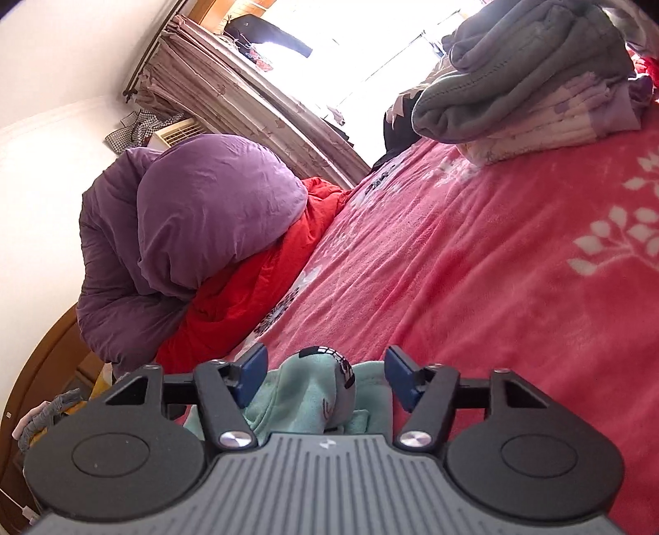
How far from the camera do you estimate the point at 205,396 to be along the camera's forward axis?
7.1 centimetres

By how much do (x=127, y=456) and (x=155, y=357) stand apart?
0.828m

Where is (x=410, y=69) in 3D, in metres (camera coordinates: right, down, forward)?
(0.875, -2.157, 2.559)

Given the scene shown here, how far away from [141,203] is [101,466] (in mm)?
741

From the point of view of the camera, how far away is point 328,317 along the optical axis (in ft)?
1.136

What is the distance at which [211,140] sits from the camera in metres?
0.650

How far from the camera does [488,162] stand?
302mm

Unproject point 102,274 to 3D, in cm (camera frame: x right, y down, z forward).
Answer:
(-67.4, -1.0, 74.8)

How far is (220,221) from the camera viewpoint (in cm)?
60.3

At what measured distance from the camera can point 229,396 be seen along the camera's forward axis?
2.88 inches

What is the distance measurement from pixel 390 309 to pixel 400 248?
86 millimetres

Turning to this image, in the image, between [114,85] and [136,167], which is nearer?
[136,167]

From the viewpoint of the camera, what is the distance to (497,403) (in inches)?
2.53

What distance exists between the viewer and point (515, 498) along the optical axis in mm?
36

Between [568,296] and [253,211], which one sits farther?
[253,211]

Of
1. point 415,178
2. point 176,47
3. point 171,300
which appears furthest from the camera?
point 176,47

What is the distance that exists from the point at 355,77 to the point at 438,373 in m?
3.444

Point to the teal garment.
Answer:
(297, 390)

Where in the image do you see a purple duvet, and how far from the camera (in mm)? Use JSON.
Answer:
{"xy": [214, 217], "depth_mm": 597}
